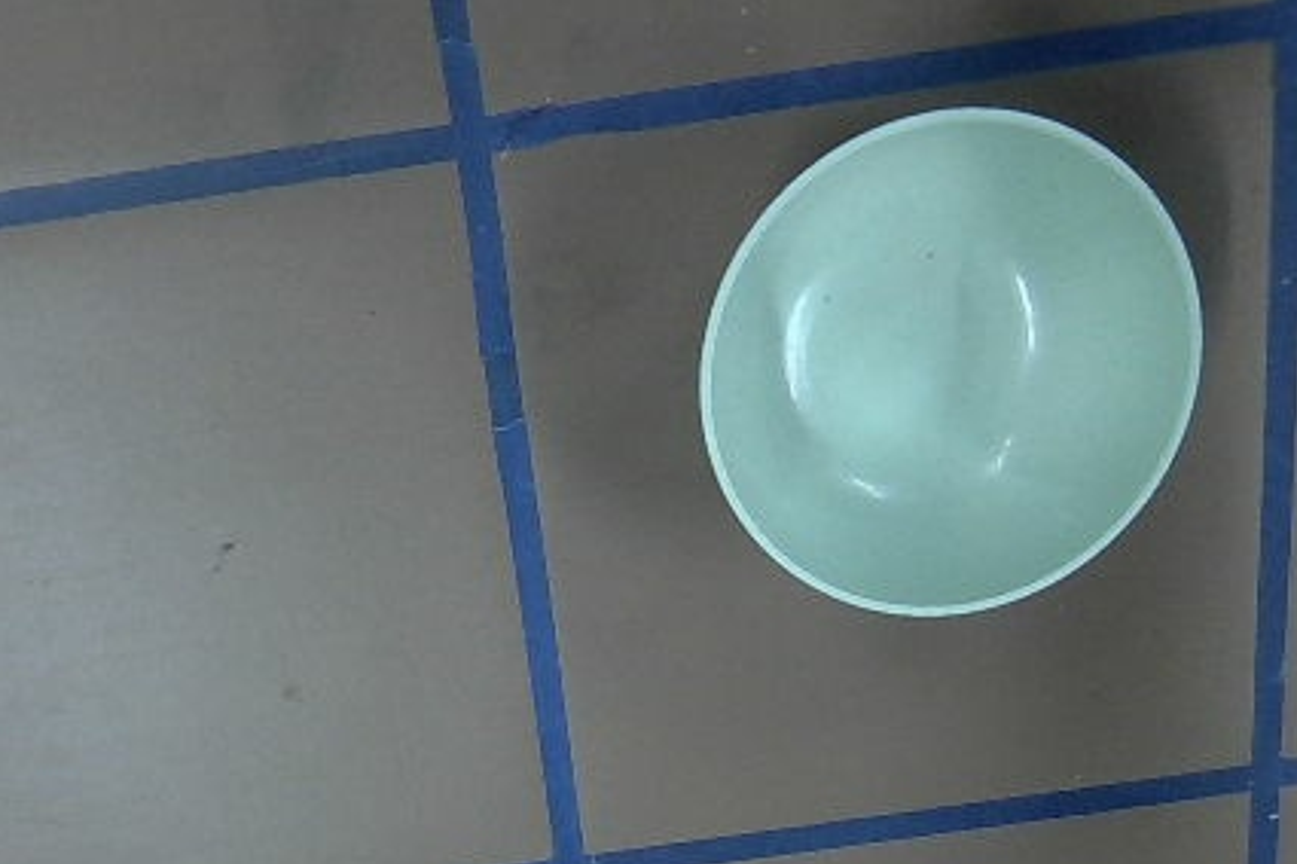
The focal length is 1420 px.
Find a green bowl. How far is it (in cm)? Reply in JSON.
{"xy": [953, 361], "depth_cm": 42.7}
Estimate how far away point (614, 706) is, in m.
0.466
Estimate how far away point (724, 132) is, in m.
0.411
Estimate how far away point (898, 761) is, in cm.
47.6
